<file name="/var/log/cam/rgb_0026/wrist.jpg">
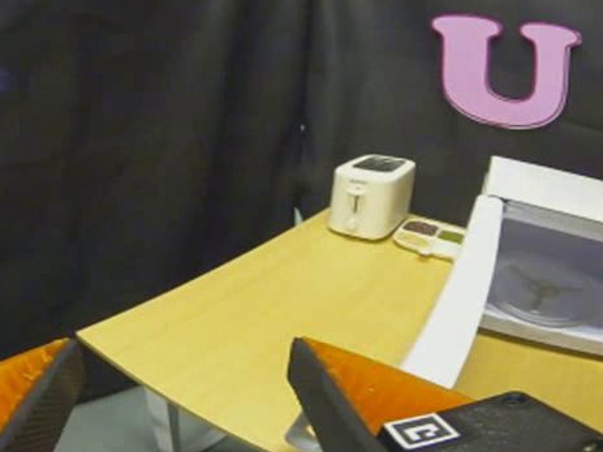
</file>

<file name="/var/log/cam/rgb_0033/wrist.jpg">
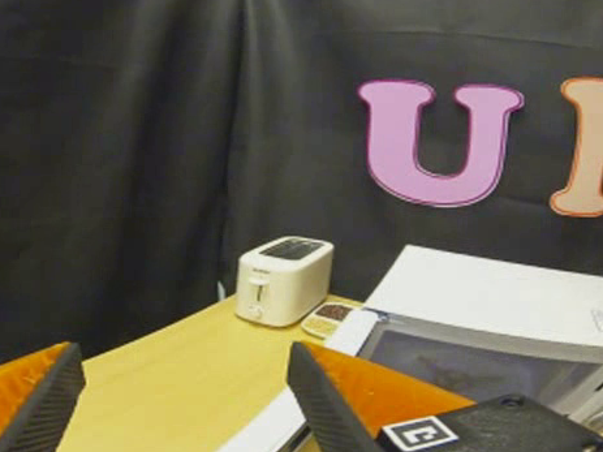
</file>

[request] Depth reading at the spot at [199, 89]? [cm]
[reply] 87.6cm
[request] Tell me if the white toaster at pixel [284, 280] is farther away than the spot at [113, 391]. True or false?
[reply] true
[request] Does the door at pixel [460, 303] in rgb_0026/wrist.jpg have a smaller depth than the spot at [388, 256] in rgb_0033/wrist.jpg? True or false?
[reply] true
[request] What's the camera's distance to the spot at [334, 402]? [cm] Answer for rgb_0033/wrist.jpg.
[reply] 10.6cm
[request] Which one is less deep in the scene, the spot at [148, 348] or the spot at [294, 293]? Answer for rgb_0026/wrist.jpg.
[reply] the spot at [148, 348]
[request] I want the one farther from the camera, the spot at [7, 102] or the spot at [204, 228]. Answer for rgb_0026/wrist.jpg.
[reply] the spot at [204, 228]
